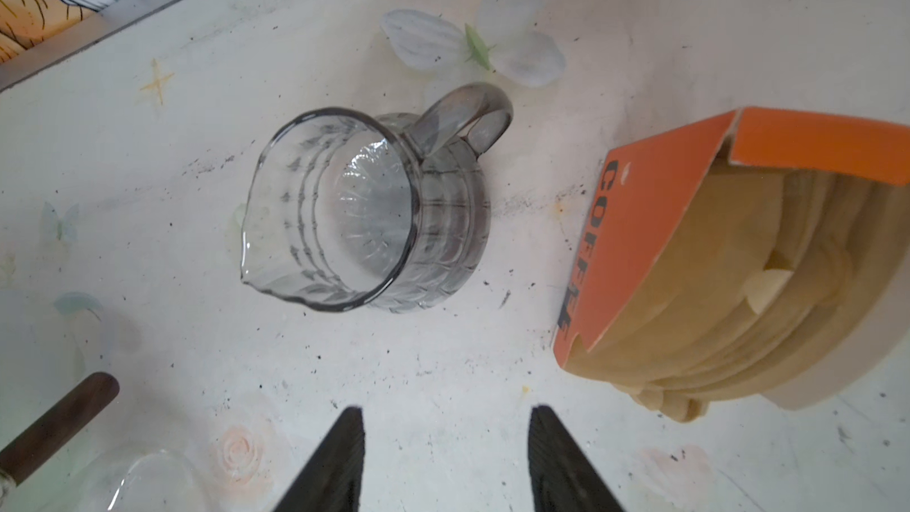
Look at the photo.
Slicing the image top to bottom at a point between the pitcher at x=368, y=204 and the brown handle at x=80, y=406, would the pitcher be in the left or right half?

right

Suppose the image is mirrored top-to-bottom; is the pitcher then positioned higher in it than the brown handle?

no

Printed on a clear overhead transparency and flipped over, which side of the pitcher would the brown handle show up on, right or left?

right

